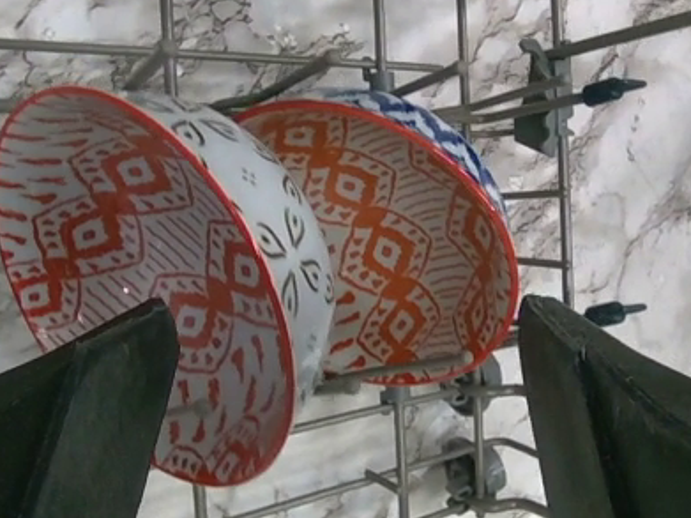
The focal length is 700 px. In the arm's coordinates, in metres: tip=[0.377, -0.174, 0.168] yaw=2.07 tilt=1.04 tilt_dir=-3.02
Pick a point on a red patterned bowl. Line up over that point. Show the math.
Red patterned bowl: at (421, 248)
Where the gripper would land: (306, 309)
Error right in the image ≈ 0.084 m
Error up in the image ≈ 0.017 m
Image right, in the arm's axes = (cos(yaw), sin(yaw)) = (cos(2.07), sin(2.07)) = (-0.479, 0.878)
Image up, in the arm's axes = (-sin(yaw), cos(yaw)) = (-0.878, -0.479)
Move = error right × image right + error up × image up = 0.084 × (-0.479, 0.878) + 0.017 × (-0.878, -0.479) = (-0.055, 0.066) m
Goal = tip + move = (0.377, -0.174) + (-0.055, 0.066) = (0.322, -0.108) m
Distance to move = √((-0.055)² + 0.066²) = 0.086 m
Lined up already (within 0.02 m)? 0.086 ≥ 0.02, so no
